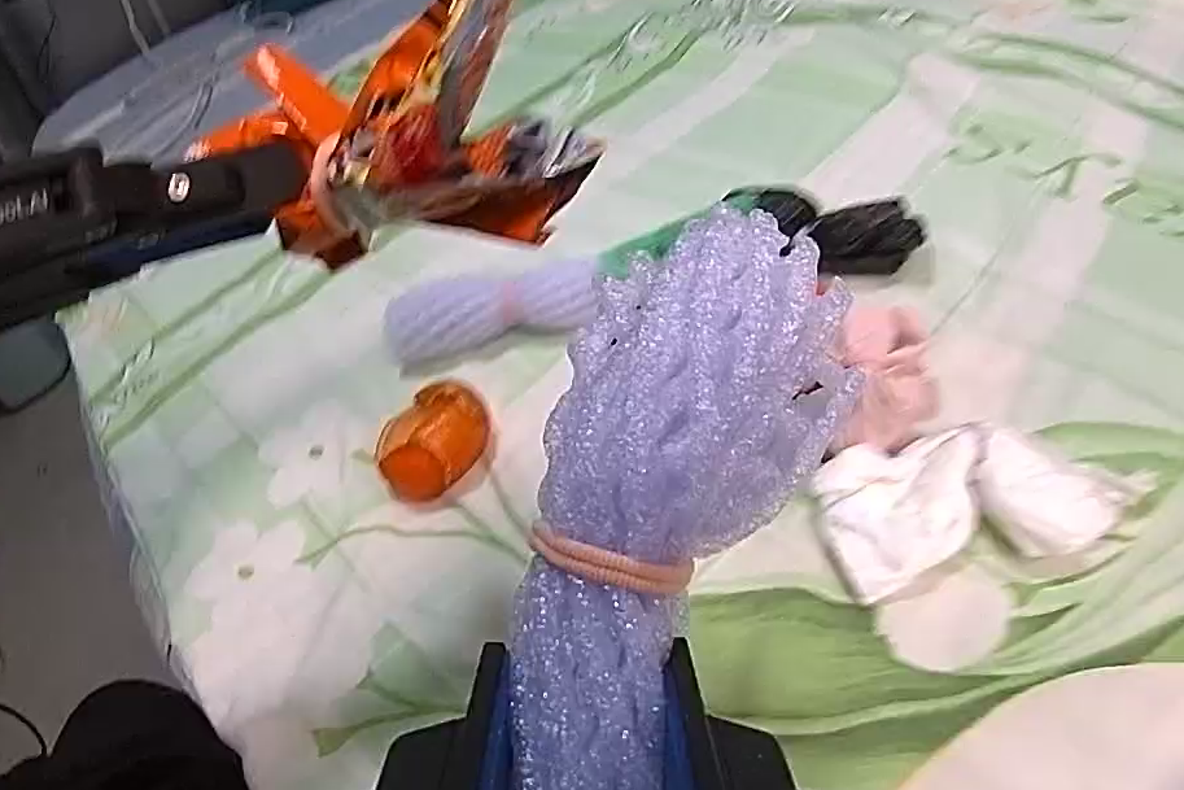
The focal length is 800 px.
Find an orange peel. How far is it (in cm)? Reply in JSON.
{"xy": [440, 435], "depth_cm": 36.4}
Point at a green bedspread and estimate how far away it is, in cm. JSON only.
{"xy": [1102, 239], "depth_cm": 38.0}
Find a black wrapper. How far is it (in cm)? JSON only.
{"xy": [872, 227], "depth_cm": 40.0}
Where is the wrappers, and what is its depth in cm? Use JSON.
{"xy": [428, 138], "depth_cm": 16.2}
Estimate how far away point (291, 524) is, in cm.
37.9
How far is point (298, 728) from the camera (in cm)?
29.2
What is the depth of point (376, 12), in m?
1.146
